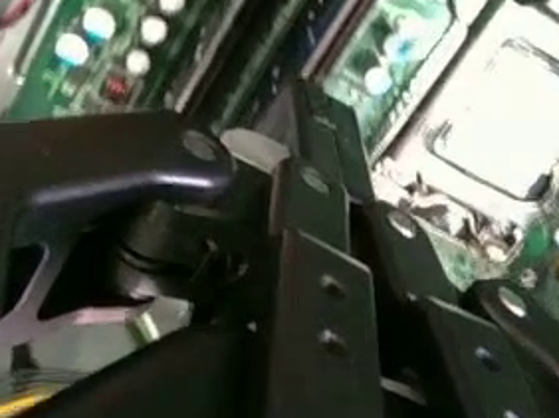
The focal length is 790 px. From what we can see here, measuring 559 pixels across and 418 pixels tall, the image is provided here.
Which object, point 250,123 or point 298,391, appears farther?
point 250,123

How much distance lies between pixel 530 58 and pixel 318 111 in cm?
7.5

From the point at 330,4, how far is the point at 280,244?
11.0 centimetres

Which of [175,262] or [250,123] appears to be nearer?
[175,262]

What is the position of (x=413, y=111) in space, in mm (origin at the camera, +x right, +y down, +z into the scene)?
(35, -26, 209)

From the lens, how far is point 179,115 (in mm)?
122

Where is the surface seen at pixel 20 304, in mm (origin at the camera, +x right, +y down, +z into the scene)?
(-32, 12, 98)

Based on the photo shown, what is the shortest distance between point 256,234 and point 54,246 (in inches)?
1.13

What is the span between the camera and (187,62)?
0.613ft

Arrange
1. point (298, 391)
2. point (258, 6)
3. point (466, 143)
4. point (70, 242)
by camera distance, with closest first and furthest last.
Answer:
point (298, 391), point (70, 242), point (258, 6), point (466, 143)

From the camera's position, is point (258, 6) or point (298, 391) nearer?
point (298, 391)

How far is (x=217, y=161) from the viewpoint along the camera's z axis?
0.117 meters

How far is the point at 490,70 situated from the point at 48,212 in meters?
0.142

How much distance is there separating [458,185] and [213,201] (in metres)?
0.120

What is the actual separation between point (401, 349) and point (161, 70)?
11.4cm

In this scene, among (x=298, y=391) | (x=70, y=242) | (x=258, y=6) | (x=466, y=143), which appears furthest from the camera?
(x=466, y=143)

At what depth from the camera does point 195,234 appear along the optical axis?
0.373ft

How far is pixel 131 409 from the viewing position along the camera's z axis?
74 mm

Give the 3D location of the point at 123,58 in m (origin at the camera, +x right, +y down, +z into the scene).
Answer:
(-0.039, -0.038, 0.195)

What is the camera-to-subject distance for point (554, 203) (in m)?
0.224

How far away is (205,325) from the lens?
0.092 metres

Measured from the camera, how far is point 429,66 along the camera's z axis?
0.205 meters

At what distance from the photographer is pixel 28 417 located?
0.069 metres
